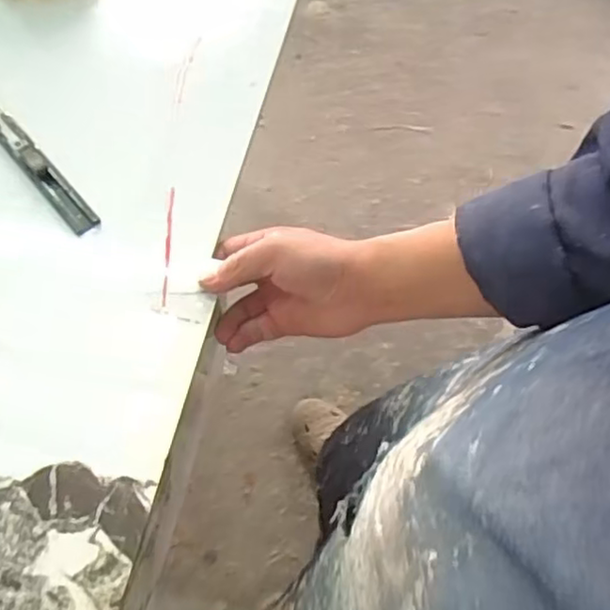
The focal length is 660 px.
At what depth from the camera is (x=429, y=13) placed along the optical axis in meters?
2.200

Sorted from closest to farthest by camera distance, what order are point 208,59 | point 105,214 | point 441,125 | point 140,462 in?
point 140,462 → point 105,214 → point 208,59 → point 441,125

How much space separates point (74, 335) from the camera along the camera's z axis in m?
0.448

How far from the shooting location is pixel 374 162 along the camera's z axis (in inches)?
72.05

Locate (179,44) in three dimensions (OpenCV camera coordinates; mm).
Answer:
(-120, -248, 627)

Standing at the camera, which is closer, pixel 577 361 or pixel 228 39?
pixel 577 361

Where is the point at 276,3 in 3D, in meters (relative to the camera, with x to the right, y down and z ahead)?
(-0.029, -0.300, 0.661)

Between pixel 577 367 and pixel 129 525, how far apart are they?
10.52 inches

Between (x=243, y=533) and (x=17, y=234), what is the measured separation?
92.8 centimetres

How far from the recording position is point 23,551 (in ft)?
1.215

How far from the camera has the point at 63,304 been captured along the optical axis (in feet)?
1.498

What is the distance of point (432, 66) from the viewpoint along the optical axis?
82.07 inches

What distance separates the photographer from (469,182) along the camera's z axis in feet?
5.994

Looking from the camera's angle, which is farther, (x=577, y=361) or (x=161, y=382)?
(x=161, y=382)

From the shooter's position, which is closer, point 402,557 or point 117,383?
point 402,557

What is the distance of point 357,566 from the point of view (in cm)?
40.8

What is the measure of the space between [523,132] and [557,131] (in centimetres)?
11.0

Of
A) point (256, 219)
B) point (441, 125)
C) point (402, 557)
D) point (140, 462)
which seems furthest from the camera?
point (441, 125)

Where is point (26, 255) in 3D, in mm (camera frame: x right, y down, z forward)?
(-203, -36, 467)

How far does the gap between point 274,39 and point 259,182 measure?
1079mm

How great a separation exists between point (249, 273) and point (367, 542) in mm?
194

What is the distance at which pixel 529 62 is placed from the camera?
7.258 feet

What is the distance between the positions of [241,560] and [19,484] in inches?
36.06
